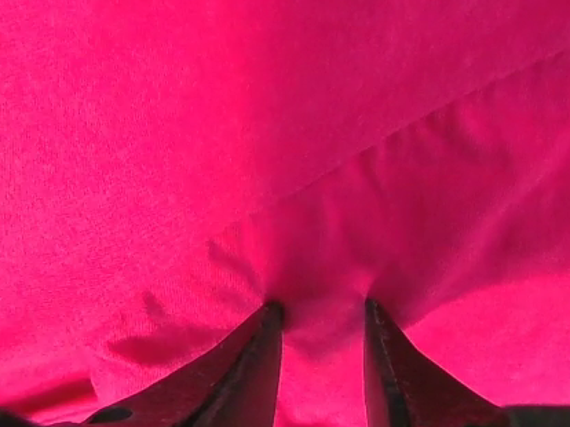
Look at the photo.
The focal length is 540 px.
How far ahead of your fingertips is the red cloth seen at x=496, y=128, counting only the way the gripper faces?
Close to 0.5 inches.
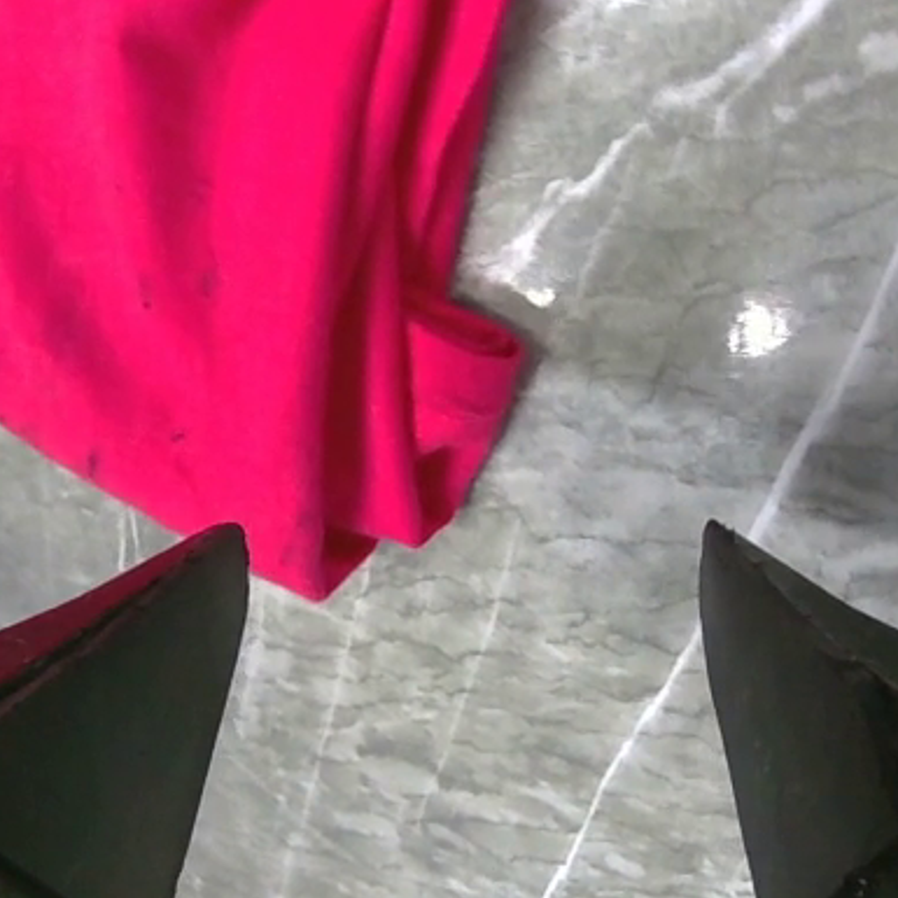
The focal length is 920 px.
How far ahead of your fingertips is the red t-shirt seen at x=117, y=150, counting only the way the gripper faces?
Close to 2.3 inches.
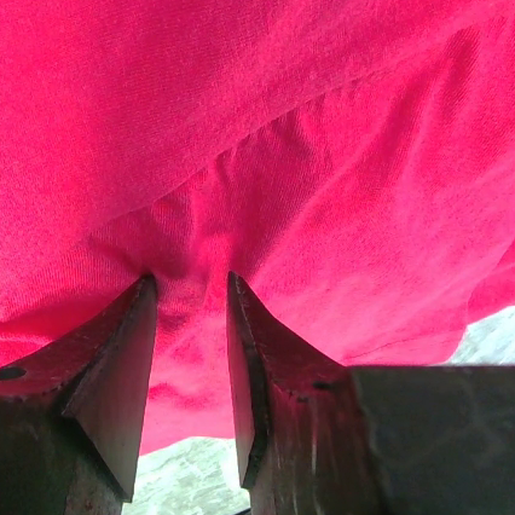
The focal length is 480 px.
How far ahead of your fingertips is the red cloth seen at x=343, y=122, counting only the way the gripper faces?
Close to 0.8 inches.
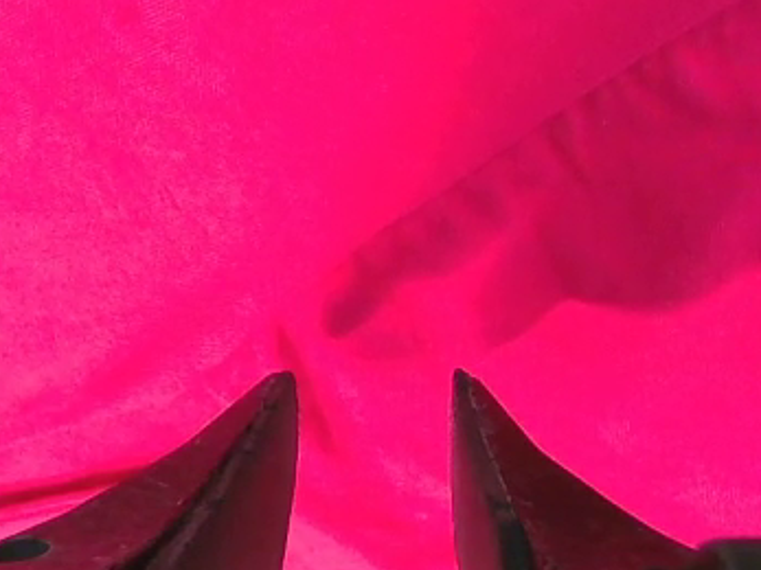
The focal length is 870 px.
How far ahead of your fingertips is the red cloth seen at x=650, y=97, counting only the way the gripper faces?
Close to 1.2 inches.
